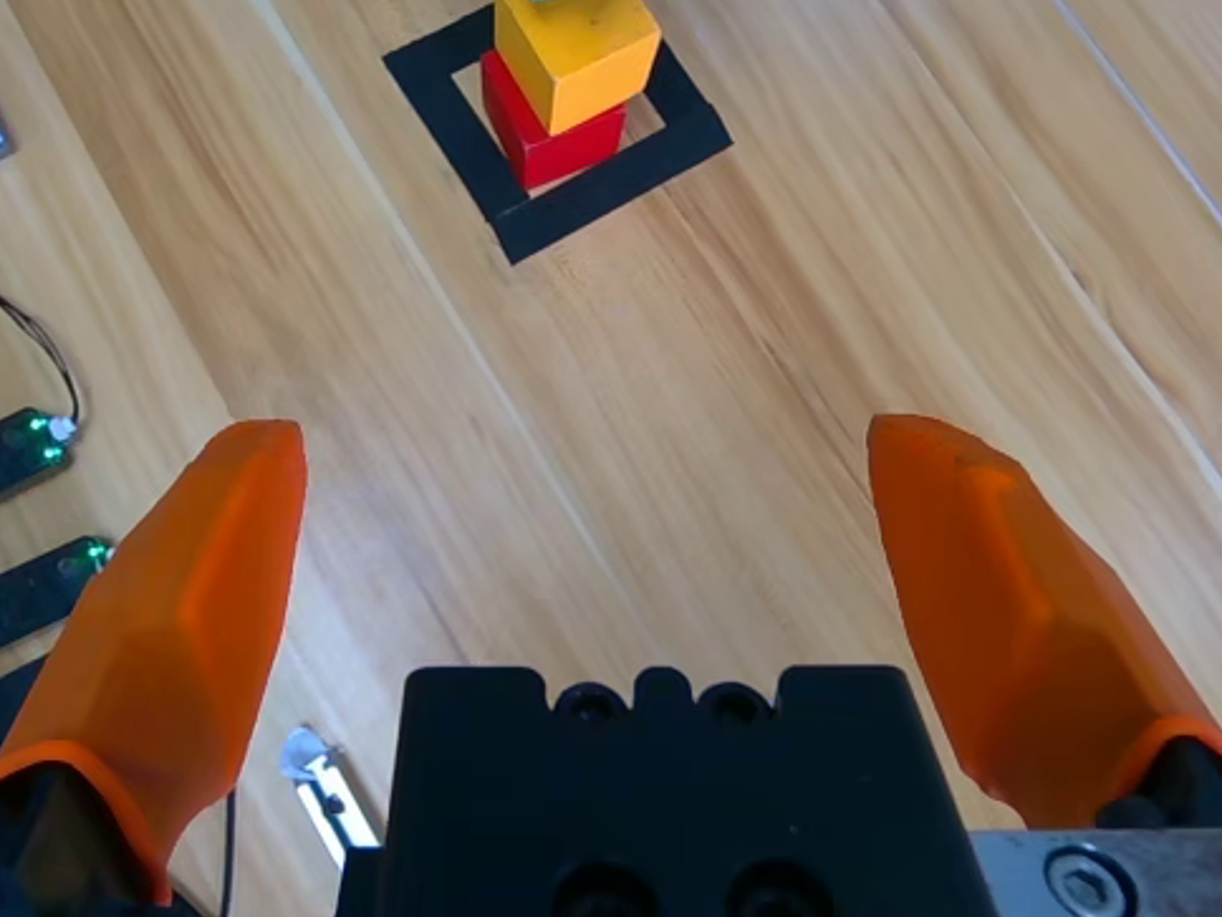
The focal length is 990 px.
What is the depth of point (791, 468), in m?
0.37
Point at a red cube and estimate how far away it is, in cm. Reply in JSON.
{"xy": [541, 160], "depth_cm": 36.7}
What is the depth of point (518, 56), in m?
0.33
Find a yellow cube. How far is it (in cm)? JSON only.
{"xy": [581, 49], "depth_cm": 31.3}
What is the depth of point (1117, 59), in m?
0.41
